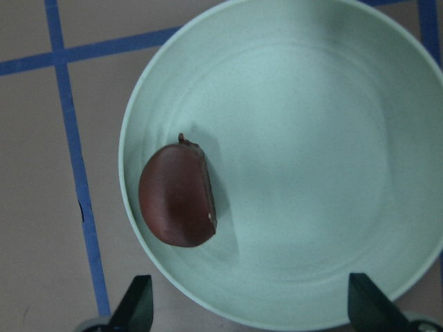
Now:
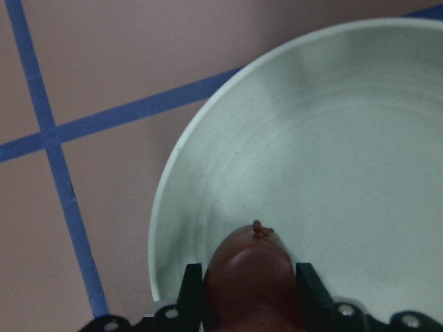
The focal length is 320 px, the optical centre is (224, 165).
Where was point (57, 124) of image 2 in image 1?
[65, 47]
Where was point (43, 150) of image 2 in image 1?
[53, 66]
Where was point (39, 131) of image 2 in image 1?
[51, 51]
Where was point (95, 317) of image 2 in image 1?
[79, 202]
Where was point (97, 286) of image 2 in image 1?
[83, 179]
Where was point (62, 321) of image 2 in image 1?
[53, 204]
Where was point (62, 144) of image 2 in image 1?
[68, 63]
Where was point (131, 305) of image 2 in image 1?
[108, 196]
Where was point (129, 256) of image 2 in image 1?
[110, 158]
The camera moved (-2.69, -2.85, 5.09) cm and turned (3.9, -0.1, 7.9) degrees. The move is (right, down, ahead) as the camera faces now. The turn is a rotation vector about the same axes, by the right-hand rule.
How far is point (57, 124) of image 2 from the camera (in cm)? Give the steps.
Match in image 1: (65, 47)
Lens distortion: small
Without the rotation = (65, 47) rotated by (-3.9, 0.1, -7.9) degrees = (56, 93)
Parallax in y = 93 - 124 = -31 px
Pixels from centre = 93 - 165 = -72 px
Depth = (focal length * move down - pixels from centre * move ahead) / parallax = (320 * (-2.85) - (-72) * 5.09) / (-31) = (-912 - (-366.48)) / (-31) = -545.52 / (-31) = 17.6 cm
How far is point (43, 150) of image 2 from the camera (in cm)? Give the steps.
Match in image 1: (53, 66)
Lens distortion: small
Without the rotation = (53, 66) rotated by (-3.9, 0.1, -7.9) degrees = (46, 113)
Parallax in y = 113 - 150 = -37 px
Pixels from centre = 113 - 165 = -52 px
Depth = (focal length * move down - pixels from centre * move ahead) / parallax = (320 * (-2.85) - (-52) * 5.09) / (-37) = (-912 - (-264.68)) / (-37) = -647.32 / (-37) = 17.5 cm
